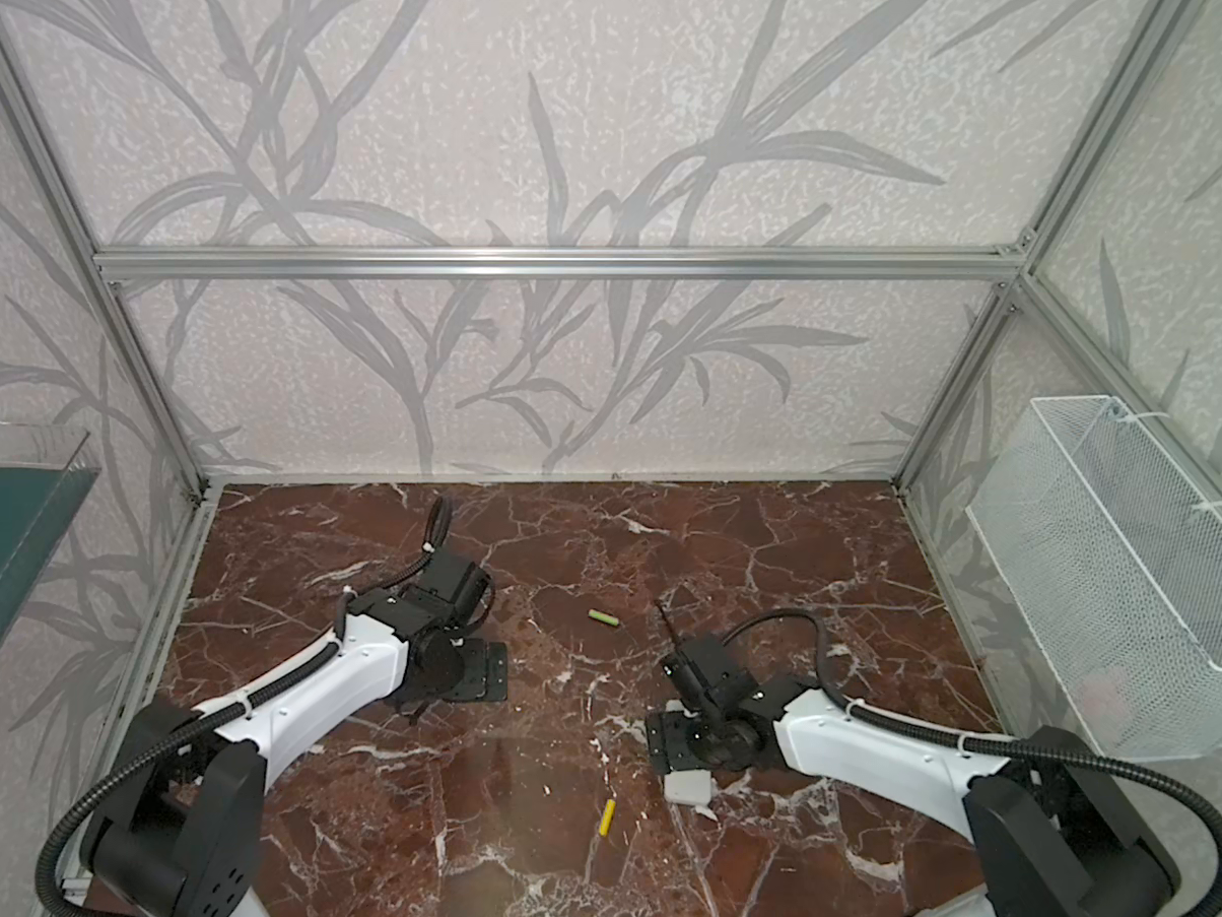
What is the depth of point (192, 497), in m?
1.275
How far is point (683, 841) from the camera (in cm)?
87.3
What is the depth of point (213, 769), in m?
0.455
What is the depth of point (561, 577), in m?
1.129
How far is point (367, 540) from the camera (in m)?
1.176
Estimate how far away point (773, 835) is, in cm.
88.1
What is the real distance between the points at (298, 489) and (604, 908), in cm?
79.4
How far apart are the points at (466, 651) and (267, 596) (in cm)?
42.2
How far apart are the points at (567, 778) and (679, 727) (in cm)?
17.1
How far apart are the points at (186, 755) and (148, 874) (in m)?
0.075
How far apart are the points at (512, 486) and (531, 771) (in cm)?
49.0
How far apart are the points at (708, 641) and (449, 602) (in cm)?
26.0
